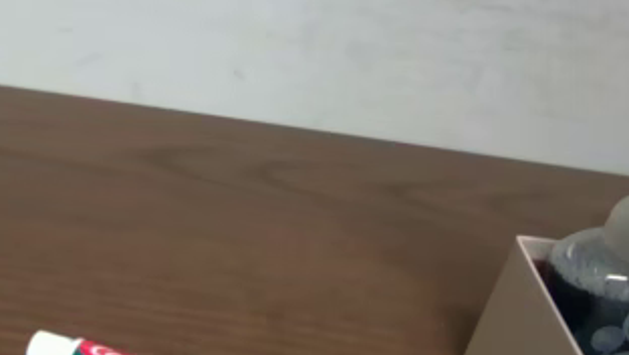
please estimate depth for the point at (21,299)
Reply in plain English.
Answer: The camera is 34.4 cm from the point at (21,299).
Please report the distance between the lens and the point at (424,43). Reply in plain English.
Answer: About 60.1 cm.
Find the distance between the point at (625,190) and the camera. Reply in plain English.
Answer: Around 65.8 cm.
